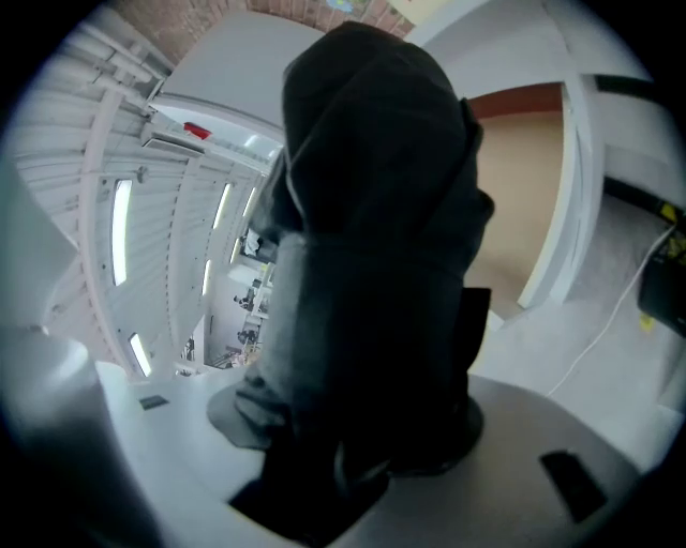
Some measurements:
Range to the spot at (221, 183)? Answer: 304 cm
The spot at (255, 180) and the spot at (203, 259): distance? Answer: 311 cm
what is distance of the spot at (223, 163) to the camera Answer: 270 cm
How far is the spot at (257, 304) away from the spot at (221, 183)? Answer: 331 cm
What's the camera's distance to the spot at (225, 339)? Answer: 520 cm
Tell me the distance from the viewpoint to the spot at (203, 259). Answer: 370 cm
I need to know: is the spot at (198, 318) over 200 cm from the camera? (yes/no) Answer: Yes
